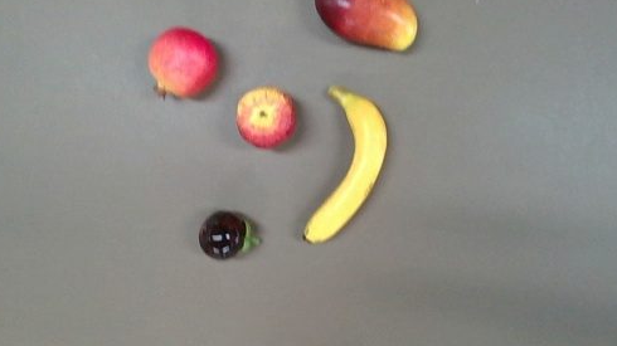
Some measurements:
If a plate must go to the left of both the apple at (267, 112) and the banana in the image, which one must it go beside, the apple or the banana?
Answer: the apple
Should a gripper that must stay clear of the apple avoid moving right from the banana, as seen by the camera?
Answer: no
